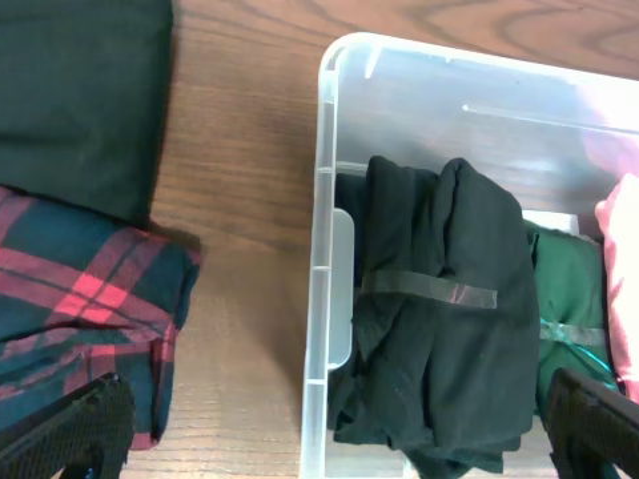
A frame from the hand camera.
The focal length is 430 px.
> Distance of the plaid @ column 21, row 319 from the lens?
0.250 m
> What's the depth to point column 298, row 99?
0.378 m
> Distance from point column 621, row 124 to the plaid @ column 21, row 319?
0.407 m
> Compared with point column 362, row 28, is point column 128, row 143 closer to the camera? Write 1 for yes and 0 for no.
1
> Calculate the distance from point column 277, row 96 to point column 128, row 143.
0.133 m
> Point column 277, row 96 and point column 404, row 288: which of them is farther from the lens?
Point column 277, row 96
> For this image, determine the depth of point column 621, row 124.
0.297 m
